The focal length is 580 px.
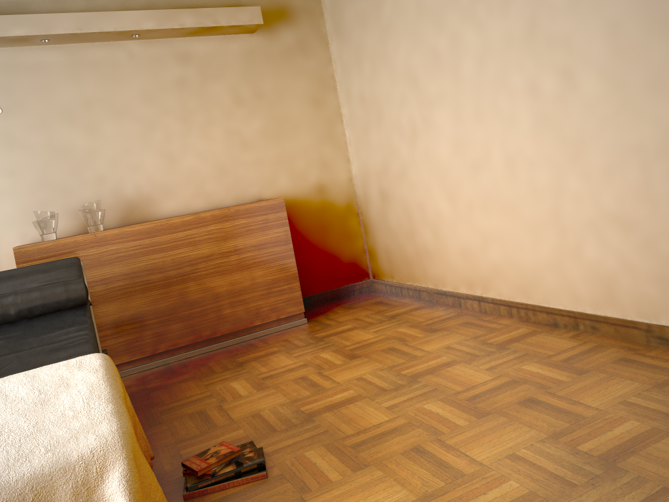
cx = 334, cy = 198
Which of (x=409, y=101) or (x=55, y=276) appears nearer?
(x=55, y=276)

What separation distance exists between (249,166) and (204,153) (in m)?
0.36

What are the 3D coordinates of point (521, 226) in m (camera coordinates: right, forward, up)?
(1.00, 3.10, -0.15)

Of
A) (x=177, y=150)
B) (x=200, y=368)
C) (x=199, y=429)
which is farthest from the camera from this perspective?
(x=177, y=150)

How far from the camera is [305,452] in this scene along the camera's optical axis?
6.84 ft

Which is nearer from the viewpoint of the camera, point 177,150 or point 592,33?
point 592,33

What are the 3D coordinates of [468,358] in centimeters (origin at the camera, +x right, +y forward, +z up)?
(64, 275, -76)

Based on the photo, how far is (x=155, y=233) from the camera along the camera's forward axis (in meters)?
3.63

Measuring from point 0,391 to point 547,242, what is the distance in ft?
8.03

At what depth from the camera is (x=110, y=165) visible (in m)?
3.95

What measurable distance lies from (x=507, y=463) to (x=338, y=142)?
3.22 metres

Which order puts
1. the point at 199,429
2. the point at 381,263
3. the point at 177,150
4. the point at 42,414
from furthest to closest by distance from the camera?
the point at 381,263 > the point at 177,150 > the point at 199,429 > the point at 42,414

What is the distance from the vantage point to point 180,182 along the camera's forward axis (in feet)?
13.6

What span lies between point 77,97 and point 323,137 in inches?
71.5

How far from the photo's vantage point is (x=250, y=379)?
3.03 meters

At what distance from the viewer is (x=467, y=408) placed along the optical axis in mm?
2211

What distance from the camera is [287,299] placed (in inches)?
156

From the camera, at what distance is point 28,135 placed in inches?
147

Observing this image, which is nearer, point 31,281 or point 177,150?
point 31,281

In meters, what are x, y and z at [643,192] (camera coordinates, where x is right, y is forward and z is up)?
(1.30, 2.42, 0.03)

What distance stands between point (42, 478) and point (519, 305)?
249cm

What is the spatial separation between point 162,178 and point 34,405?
2.54 metres

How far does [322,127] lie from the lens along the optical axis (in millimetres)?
4635
